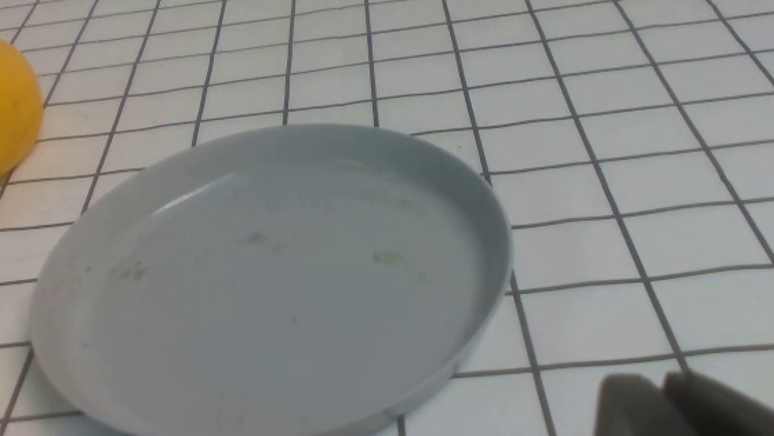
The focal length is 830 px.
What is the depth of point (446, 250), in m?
0.37
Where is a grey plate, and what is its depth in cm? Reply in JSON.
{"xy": [276, 287], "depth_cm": 36.4}
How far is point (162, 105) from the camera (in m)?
0.52
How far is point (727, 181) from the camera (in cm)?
39.0
